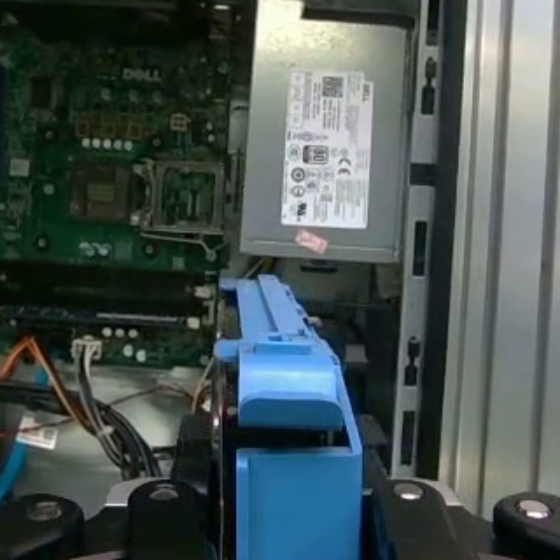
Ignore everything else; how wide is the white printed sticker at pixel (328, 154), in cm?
4.2
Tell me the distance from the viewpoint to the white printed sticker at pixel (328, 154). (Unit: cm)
34.5
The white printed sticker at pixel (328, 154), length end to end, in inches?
3.0
